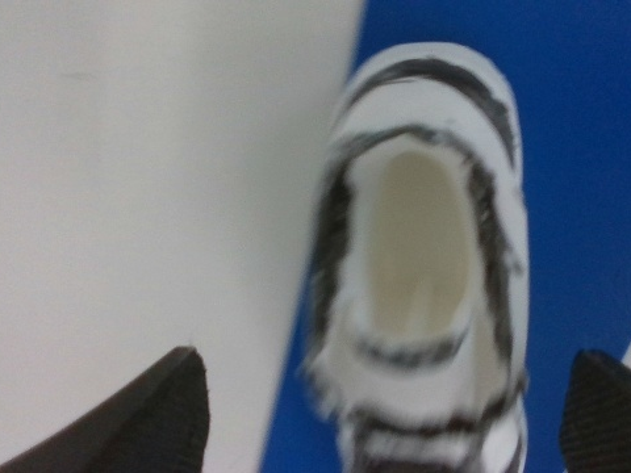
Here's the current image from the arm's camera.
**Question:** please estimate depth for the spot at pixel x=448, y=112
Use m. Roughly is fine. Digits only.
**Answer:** 0.14

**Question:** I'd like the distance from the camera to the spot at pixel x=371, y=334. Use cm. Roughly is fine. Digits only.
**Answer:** 14

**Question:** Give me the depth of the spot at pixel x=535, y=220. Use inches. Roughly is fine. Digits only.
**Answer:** 6

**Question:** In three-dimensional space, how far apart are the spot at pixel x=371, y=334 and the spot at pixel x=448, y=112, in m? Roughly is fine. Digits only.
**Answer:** 0.06

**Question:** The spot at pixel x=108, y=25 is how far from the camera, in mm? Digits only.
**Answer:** 173

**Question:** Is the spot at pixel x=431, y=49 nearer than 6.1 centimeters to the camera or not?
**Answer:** No.

